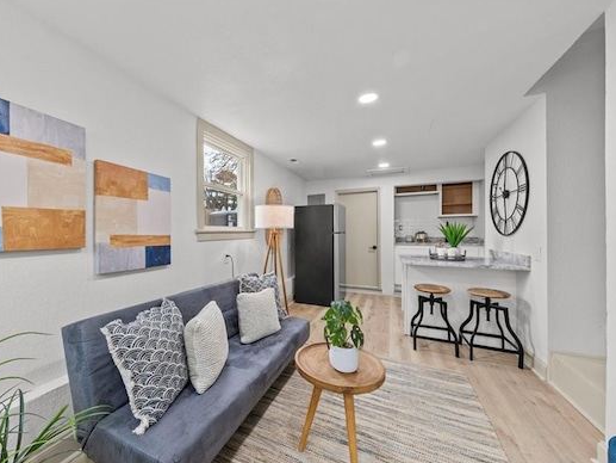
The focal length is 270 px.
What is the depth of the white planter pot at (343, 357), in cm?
148.5
